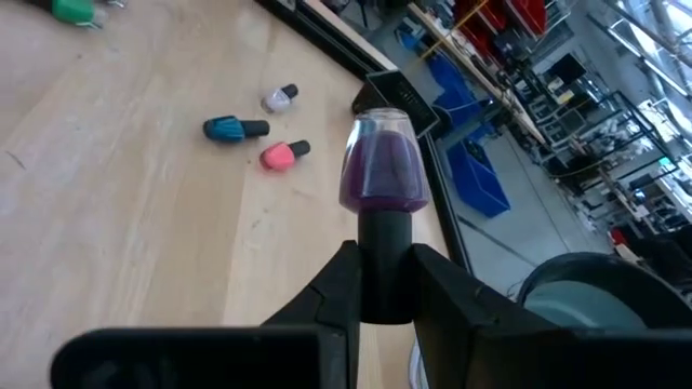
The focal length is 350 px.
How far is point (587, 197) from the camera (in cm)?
482.4
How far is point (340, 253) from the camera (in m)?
0.096
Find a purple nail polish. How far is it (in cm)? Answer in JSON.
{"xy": [381, 174], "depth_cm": 9.9}
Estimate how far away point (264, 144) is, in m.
0.337
